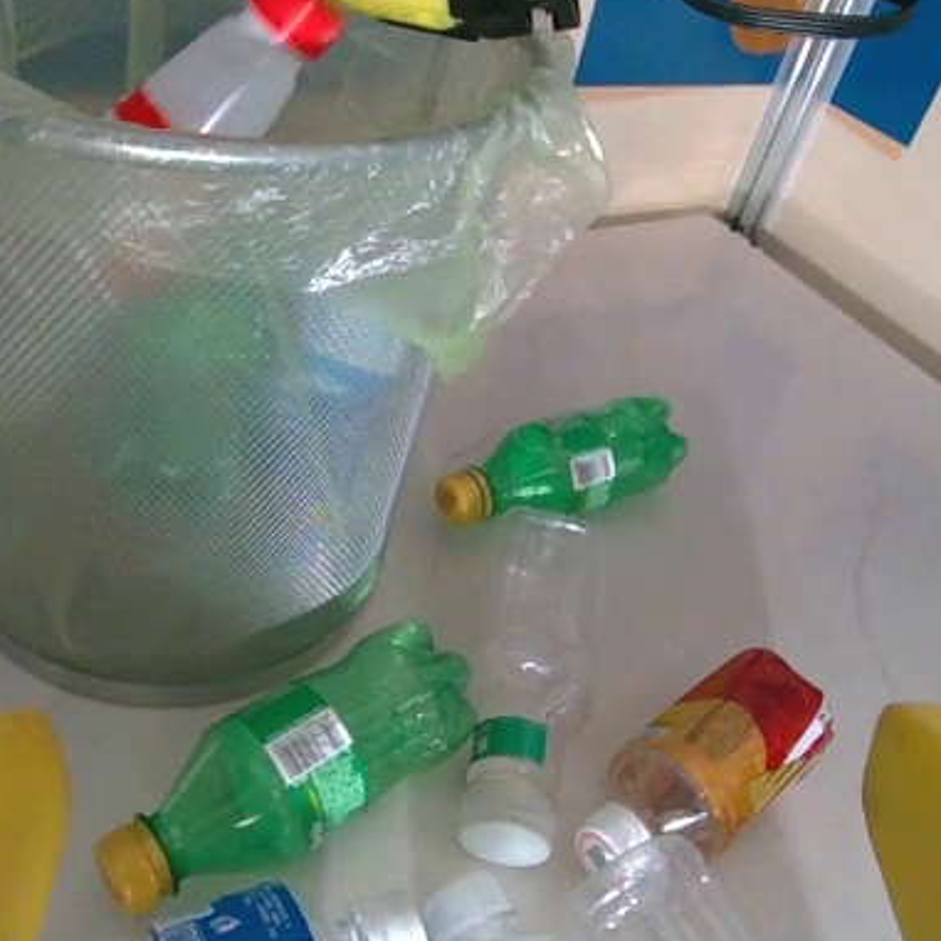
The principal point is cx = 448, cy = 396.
Q: Tell me the coordinates of the green bottle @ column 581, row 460 in the camera's frame of reference, where the axes are x right, y down, z forward, in cm.
A: 7.4, 3.6, 54.6
